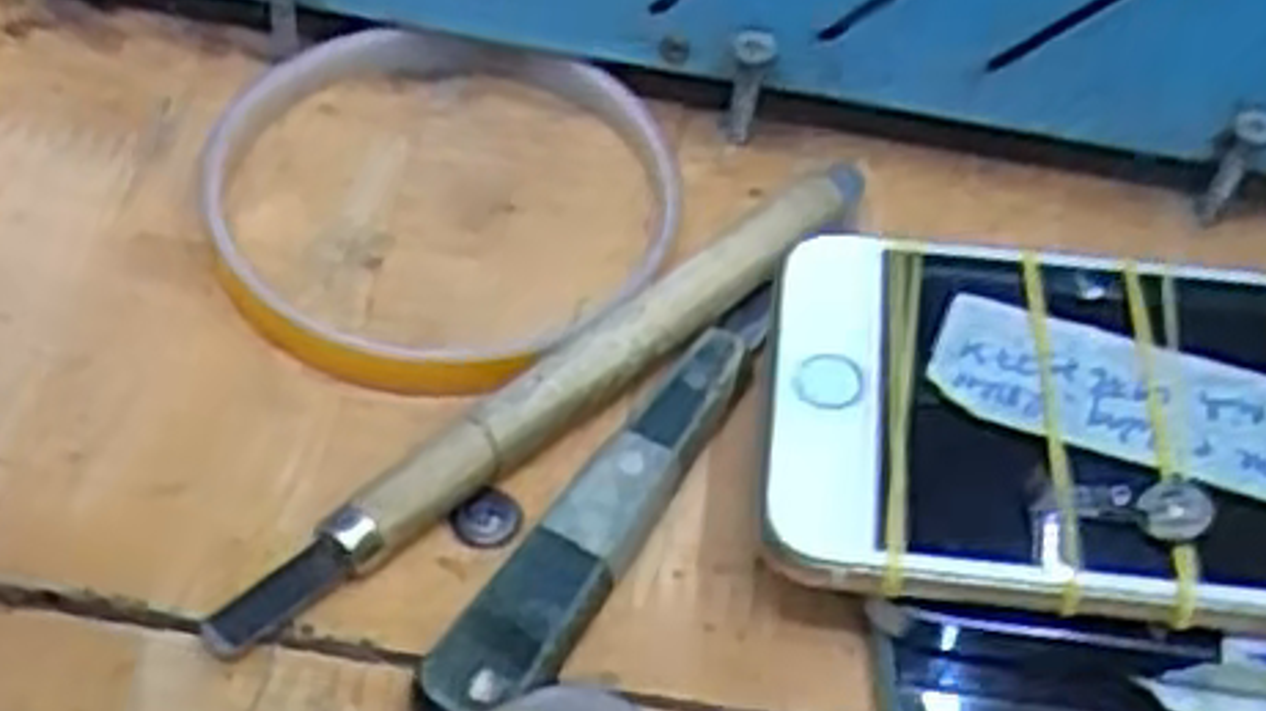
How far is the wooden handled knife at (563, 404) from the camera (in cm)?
26.9
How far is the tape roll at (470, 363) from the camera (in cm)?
29.6
